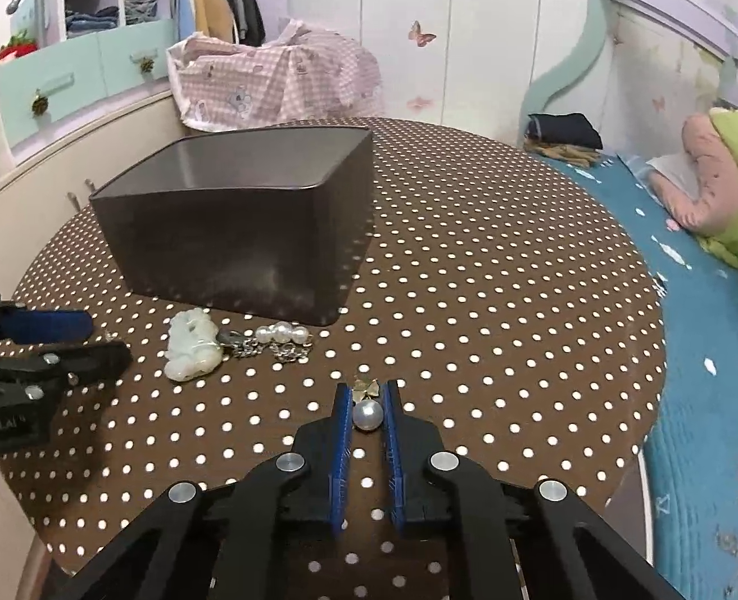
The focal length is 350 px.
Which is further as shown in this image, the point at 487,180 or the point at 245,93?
the point at 245,93

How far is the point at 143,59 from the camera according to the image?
76.9 cm

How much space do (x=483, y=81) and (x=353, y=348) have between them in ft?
5.534

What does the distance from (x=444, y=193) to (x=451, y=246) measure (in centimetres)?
8.3

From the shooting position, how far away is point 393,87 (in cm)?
145.4

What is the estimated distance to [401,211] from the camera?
0.248 meters

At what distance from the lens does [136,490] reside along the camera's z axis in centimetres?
9.7

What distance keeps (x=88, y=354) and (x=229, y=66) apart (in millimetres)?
1066

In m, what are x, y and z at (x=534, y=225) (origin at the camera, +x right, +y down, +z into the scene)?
(0.124, -0.057, 0.236)

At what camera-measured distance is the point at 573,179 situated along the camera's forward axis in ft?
3.578

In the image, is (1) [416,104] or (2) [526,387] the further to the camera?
(1) [416,104]

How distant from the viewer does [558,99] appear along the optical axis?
1.271 m

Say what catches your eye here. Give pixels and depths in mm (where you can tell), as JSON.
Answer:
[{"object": "teal bed", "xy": [737, 389]}, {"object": "white jade pendant", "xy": [191, 347], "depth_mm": 143}, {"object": "dark metal box", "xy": [236, 243], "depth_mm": 140}]

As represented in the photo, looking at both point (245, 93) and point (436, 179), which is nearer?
point (436, 179)

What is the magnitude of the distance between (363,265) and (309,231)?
0.239ft

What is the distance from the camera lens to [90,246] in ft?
0.777

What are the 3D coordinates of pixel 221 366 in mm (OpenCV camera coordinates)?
(-67, 30, 145)

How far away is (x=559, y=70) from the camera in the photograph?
1.174 meters
